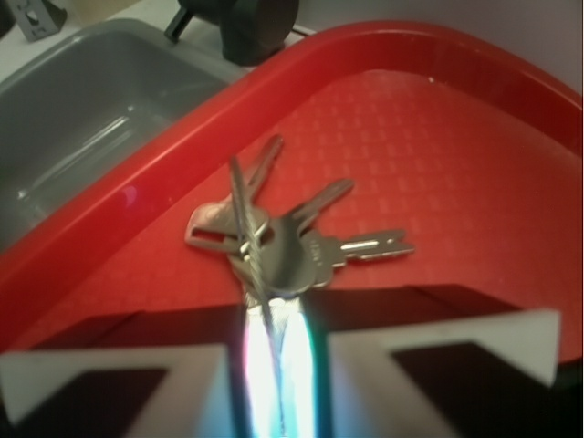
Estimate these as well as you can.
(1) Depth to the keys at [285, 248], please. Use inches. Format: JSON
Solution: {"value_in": 4}
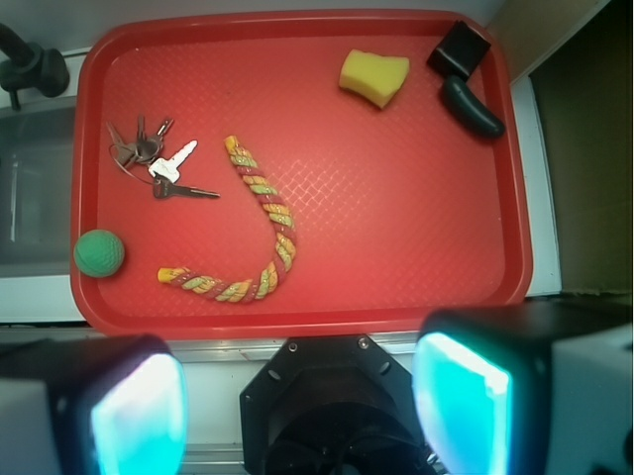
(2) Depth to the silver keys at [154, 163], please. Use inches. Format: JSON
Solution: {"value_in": 12}
